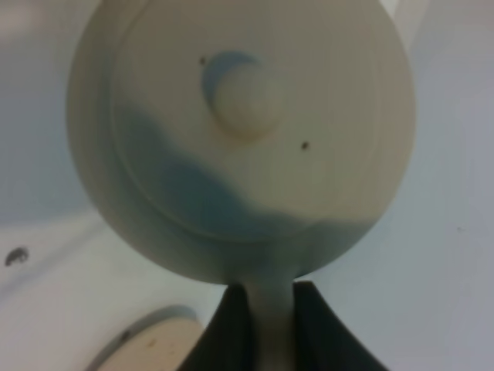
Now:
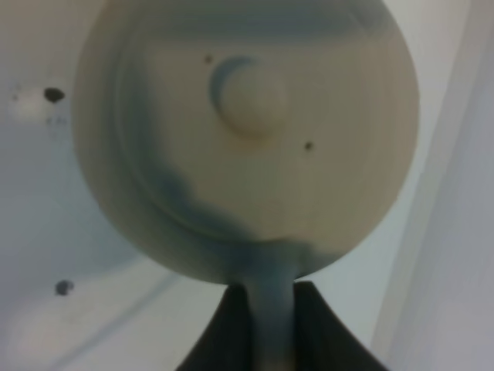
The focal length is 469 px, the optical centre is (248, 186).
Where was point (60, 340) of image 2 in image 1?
out of view
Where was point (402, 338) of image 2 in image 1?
hidden
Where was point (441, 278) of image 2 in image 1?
[338, 285]
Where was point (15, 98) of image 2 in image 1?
out of view
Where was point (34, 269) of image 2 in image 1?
out of view
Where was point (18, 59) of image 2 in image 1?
out of view
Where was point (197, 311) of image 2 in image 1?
[28, 336]
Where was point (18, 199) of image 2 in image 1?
out of view
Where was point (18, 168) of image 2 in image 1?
out of view
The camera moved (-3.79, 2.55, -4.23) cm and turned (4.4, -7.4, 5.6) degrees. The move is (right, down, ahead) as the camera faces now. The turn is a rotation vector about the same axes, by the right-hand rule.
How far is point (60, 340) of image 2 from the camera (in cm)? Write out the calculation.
Same point in image 1: out of view, so can't triangulate
Depth: about 21.2 cm
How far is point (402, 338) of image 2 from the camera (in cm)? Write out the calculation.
Same point in image 1: hidden, so can't triangulate
Depth: about 51.8 cm
